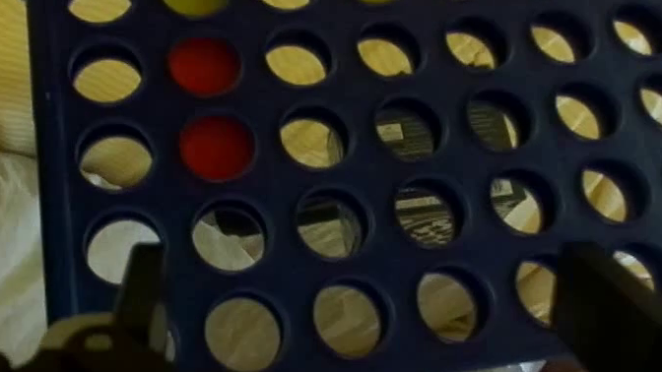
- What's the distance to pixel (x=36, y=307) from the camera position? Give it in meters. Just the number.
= 0.52
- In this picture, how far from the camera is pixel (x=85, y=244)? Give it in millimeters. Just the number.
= 220
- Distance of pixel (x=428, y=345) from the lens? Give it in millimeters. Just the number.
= 233
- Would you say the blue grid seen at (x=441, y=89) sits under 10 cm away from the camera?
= nope
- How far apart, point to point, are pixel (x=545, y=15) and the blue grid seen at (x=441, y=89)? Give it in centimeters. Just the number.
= 5
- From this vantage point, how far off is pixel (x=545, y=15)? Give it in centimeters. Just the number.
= 28
